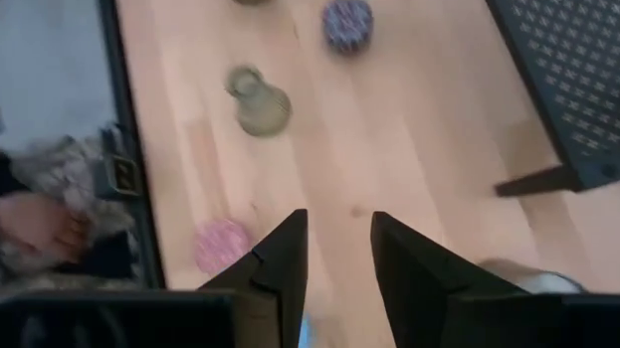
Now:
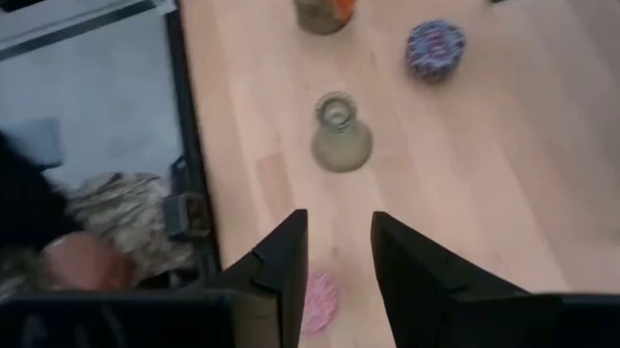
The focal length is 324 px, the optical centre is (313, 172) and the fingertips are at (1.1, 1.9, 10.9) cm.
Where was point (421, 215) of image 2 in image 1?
[330, 175]
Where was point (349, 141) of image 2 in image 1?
[265, 109]
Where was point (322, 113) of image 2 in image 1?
[233, 83]
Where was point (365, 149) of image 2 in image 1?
[283, 116]
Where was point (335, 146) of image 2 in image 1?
[252, 113]
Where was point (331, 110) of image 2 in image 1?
[241, 80]
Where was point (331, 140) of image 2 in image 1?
[248, 107]
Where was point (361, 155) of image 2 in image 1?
[279, 122]
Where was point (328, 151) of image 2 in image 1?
[248, 117]
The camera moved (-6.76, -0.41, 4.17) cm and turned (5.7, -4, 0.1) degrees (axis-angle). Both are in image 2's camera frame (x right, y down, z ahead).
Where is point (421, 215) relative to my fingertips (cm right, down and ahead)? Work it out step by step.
Same point in image 1: (330, 175)
Lens distortion: small
With the camera's turn undone = (330, 175) rotated by (-5.7, 4, -0.1) degrees = (353, 207)
Disparity in x = 353 - 421 = -68 px
Pixels from centre = 353 - 313 = 40 px
Depth = (focal length * move right - pixels from centre * move ahead) / disparity = (324 * (-6.76) - 40 * 4.17) / (-68) = (-2190.24 - 166.8) / (-68) = -2357.04 / (-68) = 34.7 cm
Right of the camera = (x - centre x) * depth / focal length = (421 - 313) * 34.7 / 324 = 11.6 cm
Down from the camera = (y - centre y) * depth / focal length = (215 - 172) * 34.7 / 324 = 4.6 cm
From the fingertips = (right, down, depth) - fingertips = (11.6, 4.6, 34.7) - (1.1, 1.9, 10.9) = (10.5, 2.7, 23.8) cm
Between the fingers? no
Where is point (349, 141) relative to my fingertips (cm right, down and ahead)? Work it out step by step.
Same point in image 1: (265, 109)
Lens distortion: small
With the camera's turn undone = (265, 109) rotated by (-5.7, 4, -0.1) degrees = (288, 142)
Disparity in x = 288 - 349 = -61 px
Pixels from centre = 288 - 313 = -25 px
Depth = (focal length * move right - pixels from centre * move ahead) / disparity = (324 * (-6.76) - (-25) * 4.17) / (-61) = (-2190.24 - (-104.25)) / (-61) = -2085.99 / (-61) = 34.2 cm
Right of the camera = (x - centre x) * depth / focal length = (349 - 313) * 34.2 / 324 = 3.8 cm
Down from the camera = (y - centre y) * depth / focal length = (141 - 172) * 34.2 / 324 = -3.3 cm
From the fingertips = (right, down, depth) - fingertips = (3.8, -3.3, 34.2) - (1.1, 1.9, 10.9) = (2.7, -5.2, 23.3) cm
Between the fingers? no
